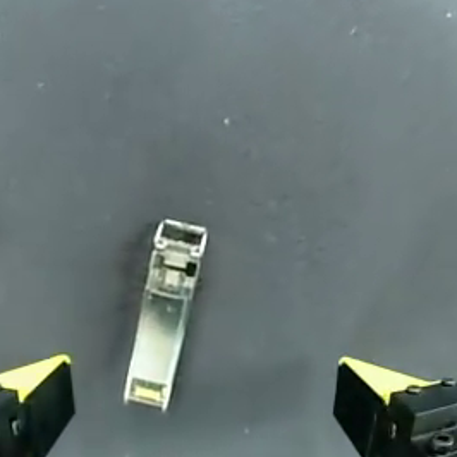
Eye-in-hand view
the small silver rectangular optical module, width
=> 1.4 cm
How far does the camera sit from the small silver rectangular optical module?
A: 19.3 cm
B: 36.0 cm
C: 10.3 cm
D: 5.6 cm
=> C
